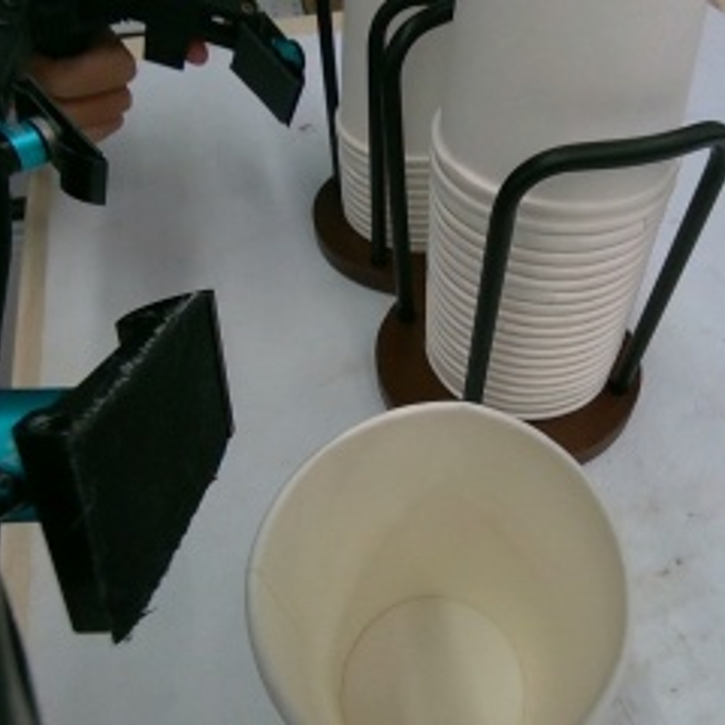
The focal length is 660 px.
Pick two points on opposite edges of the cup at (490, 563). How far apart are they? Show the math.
Actual size ≈ 7.2 cm
Edges: (252, 563), (620, 563)
Apparent size = 620 - 252 = 368 px
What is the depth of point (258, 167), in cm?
37.1
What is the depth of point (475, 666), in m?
0.199
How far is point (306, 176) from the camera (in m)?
0.366
